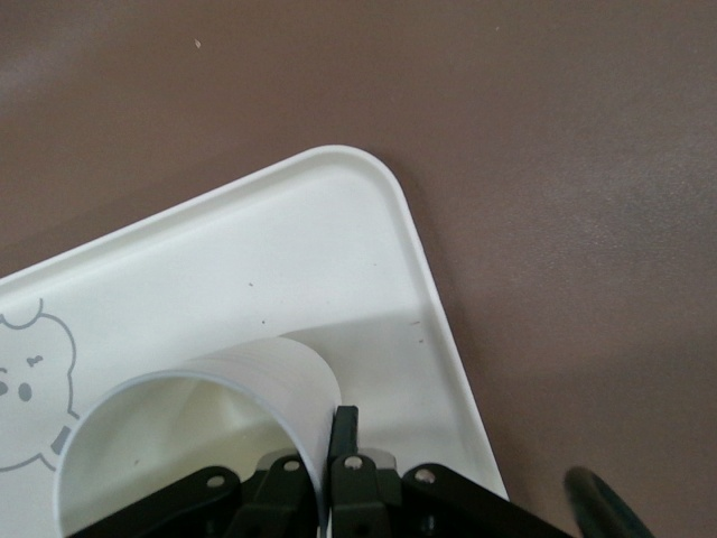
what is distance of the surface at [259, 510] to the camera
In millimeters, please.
about 91 mm
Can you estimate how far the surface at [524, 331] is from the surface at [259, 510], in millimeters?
about 130 mm
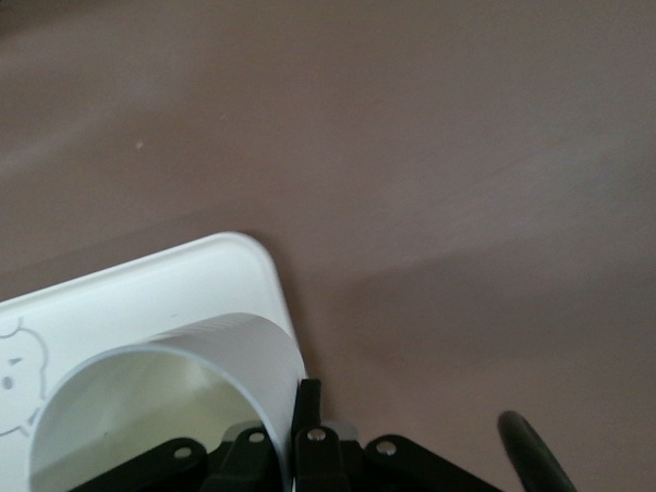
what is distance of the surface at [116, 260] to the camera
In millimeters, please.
about 303 mm
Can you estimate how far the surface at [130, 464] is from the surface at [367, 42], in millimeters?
about 279 mm
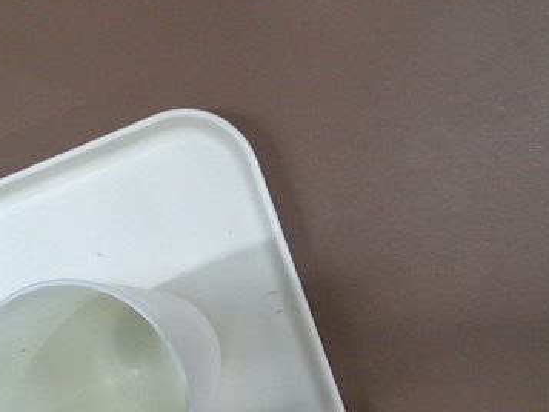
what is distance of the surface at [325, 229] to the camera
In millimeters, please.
about 248 mm
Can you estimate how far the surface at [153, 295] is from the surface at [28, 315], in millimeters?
about 52 mm
